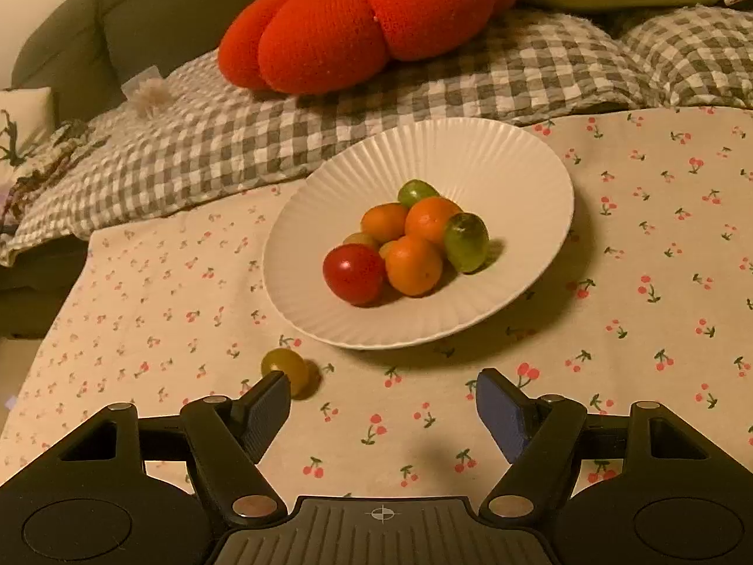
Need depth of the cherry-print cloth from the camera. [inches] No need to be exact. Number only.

8

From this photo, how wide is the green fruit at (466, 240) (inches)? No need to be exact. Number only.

1

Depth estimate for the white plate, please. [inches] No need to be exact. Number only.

12

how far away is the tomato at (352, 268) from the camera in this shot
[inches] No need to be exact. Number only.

10

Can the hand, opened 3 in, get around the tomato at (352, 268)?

Yes.

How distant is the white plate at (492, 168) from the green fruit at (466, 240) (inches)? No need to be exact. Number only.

4

